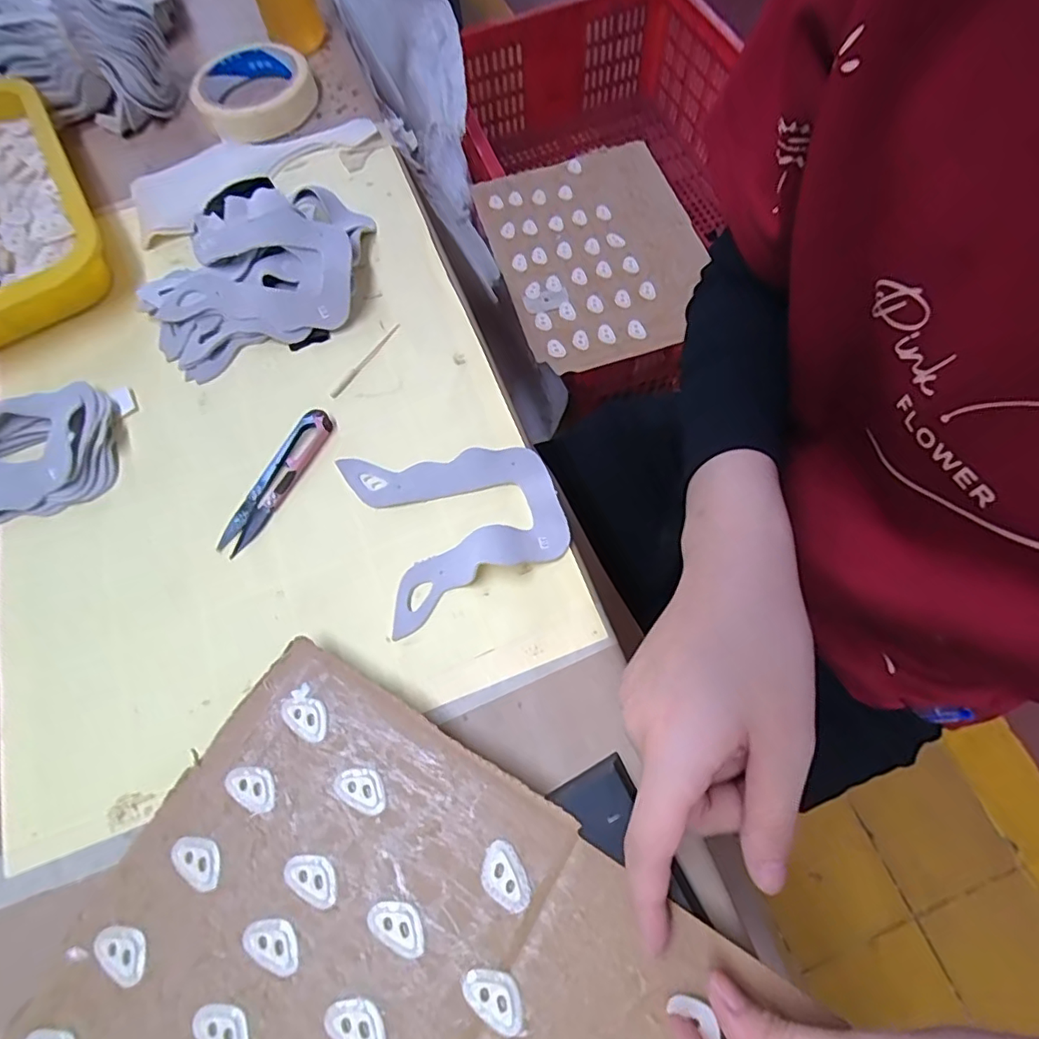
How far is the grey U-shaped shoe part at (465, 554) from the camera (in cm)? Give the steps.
Edge pixels: (394, 600), (570, 543)
Actual size ≈ 10.7 cm
Size in the image = sqrt((570 - 394)^2 + (600 - 543)^2) = 185 px
Focal length ≈ 550 px
Distance = focal length * actual size / size in the image = 550 * 10.7 / 185 = 31.8 cm
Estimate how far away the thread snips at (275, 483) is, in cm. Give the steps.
Edge pixels: (323, 409), (221, 553)
Actual size ≈ 10.5 cm
Size in the image = sqrt((323 - 221)^2 + (553 - 409)^2) = 176 px
Distance = focal length * actual size / size in the image = 550 * 10.5 / 176 = 32.8 cm
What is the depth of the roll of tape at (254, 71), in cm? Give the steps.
Edge pixels: (189, 95), (319, 94)
Actual size ≈ 11.2 cm
Size in the image = sqrt((319 - 189)^2 + (95 - 94)^2) = 130 px
Distance = focal length * actual size / size in the image = 550 * 11.2 / 130 = 47.4 cm
